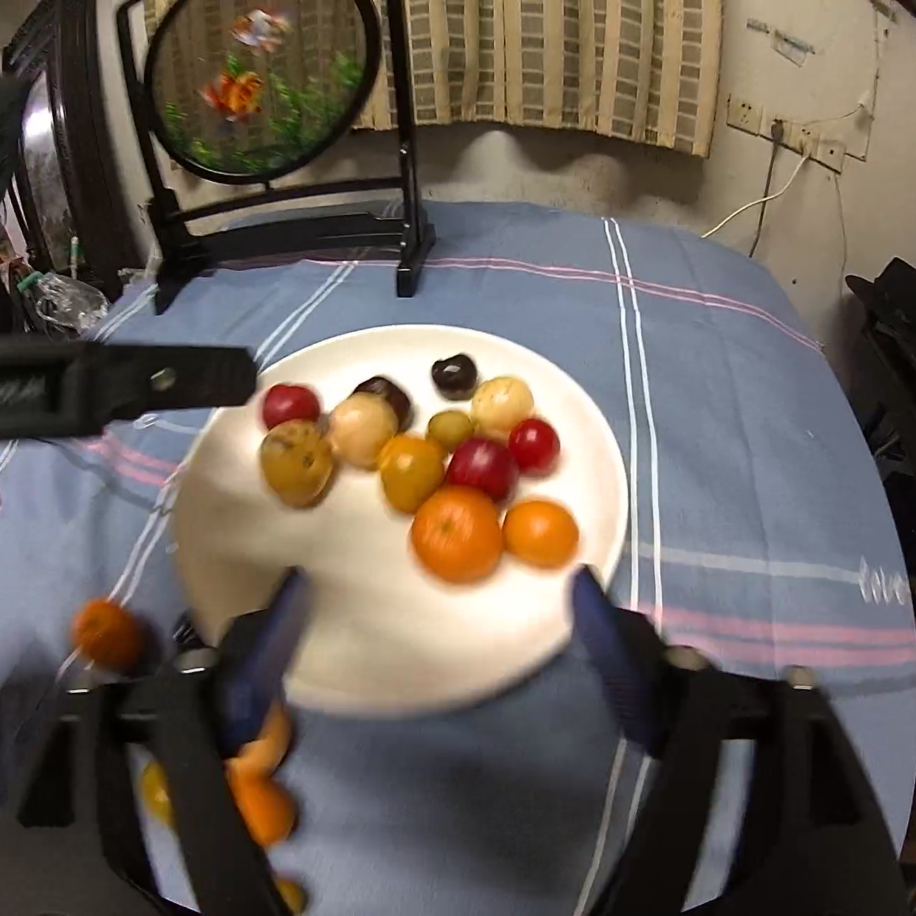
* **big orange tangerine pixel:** <457, 534>
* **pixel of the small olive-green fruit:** <450, 428>
